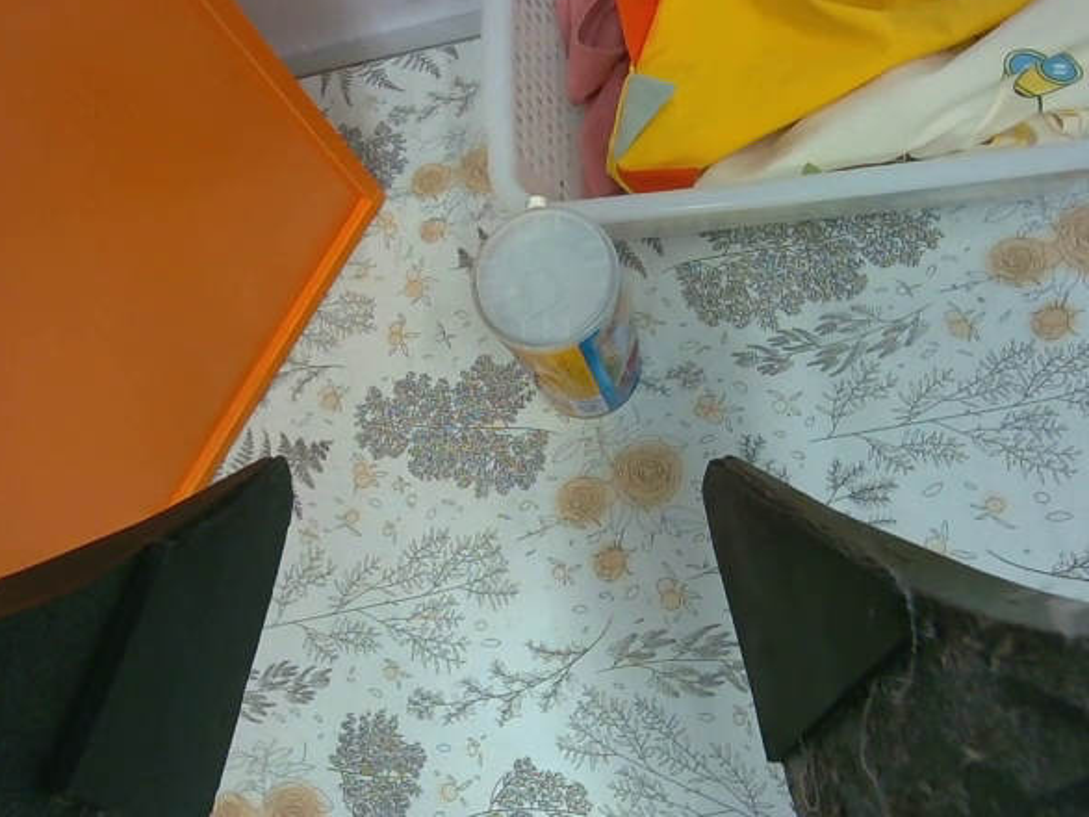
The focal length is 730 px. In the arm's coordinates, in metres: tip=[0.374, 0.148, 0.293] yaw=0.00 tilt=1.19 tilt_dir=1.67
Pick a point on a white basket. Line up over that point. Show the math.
White basket: at (535, 121)
Going straight down, the gripper lands at: (633, 559)
Gap right in the picture ≈ -0.034 m
Gap up in the picture ≈ 0.242 m
Picture right, in the arm's axes = (cos(yaw), sin(yaw)) = (cos(0.00), sin(0.00)) = (1.000, 0.000)
Picture up, in the arm's axes = (-sin(yaw), cos(yaw)) = (0.000, 1.000)
Move = gap right · picture right + gap up · picture up = -0.034 · (1.000, 0.000) + 0.242 · (0.000, 1.000) = (-0.034, 0.242) m
Target = tip + move = (0.374, 0.148) + (-0.034, 0.242) = (0.340, 0.390) m
Length of the move = √((-0.034)² + 0.242²) = 0.244 m
Lined up before the move (within 0.02 m)? 0.244 ≥ 0.02, so no
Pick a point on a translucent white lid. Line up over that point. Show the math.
Translucent white lid: at (546, 273)
Going straight down, the gripper lands at: (633, 559)
Gap right in the picture ≈ -0.017 m
Gap up in the picture ≈ 0.111 m
Picture right, in the arm's axes = (cos(yaw), sin(yaw)) = (cos(0.00), sin(0.00)) = (1.000, 0.000)
Picture up, in the arm's axes = (-sin(yaw), cos(yaw)) = (0.000, 1.000)
Move = gap right · picture right + gap up · picture up = -0.017 · (1.000, 0.000) + 0.111 · (0.000, 1.000) = (-0.017, 0.111) m
Target = tip + move = (0.374, 0.148) + (-0.017, 0.111) = (0.357, 0.259) m
Length of the move = √((-0.017)² + 0.111²) = 0.112 m
Lined up before the move (within 0.02 m)? 0.112 ≥ 0.02, so no
